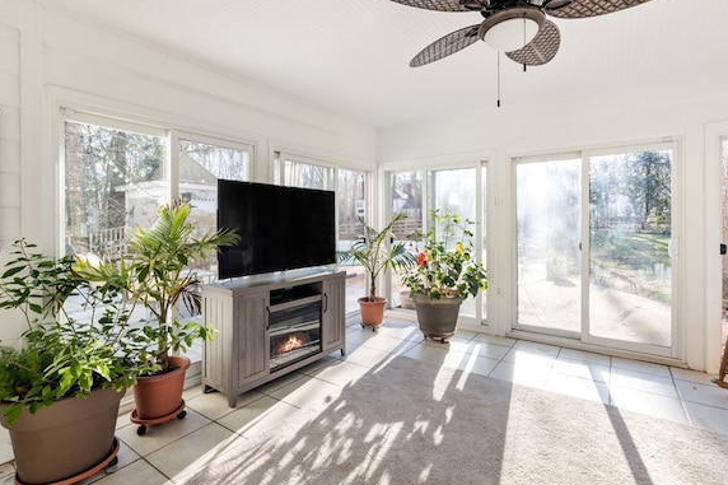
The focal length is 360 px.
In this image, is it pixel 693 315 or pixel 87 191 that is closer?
pixel 87 191

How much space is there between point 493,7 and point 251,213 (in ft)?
6.87

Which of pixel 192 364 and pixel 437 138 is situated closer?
pixel 192 364

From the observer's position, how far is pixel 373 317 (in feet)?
14.1

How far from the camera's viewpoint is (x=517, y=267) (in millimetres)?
4057

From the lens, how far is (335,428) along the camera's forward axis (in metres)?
2.27

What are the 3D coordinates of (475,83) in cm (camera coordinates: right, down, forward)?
(104, -148, 330)

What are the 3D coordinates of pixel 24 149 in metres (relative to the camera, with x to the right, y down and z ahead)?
(-1.95, -0.54, 2.12)

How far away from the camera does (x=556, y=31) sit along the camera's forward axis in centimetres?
176

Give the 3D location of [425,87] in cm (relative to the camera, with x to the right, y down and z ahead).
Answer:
(59, -149, 341)

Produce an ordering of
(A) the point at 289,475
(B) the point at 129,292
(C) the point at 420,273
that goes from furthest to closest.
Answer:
(C) the point at 420,273 > (B) the point at 129,292 > (A) the point at 289,475

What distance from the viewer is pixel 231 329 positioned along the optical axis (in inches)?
99.4

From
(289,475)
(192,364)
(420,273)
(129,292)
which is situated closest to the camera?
(289,475)

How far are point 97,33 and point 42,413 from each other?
7.49ft

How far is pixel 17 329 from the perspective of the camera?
6.90 ft

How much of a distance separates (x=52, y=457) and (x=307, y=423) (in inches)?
50.1

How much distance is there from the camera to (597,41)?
2.49 metres

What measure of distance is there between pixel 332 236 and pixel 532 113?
8.23ft

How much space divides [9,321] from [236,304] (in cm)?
120

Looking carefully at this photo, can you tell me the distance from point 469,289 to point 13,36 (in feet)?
13.0

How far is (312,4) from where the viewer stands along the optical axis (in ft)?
6.98

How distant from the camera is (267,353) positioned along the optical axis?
9.07 ft

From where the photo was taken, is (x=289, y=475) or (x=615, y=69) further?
(x=615, y=69)
